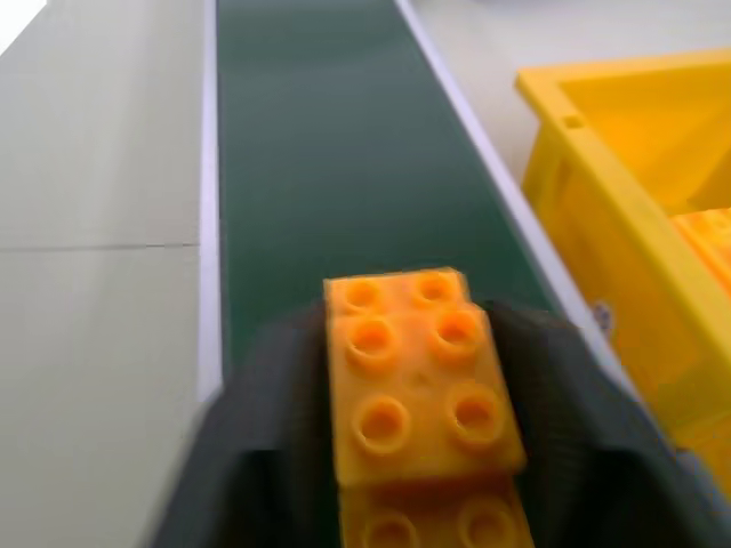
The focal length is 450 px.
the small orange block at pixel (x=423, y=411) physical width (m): 0.031
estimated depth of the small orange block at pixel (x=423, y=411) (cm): 7.8
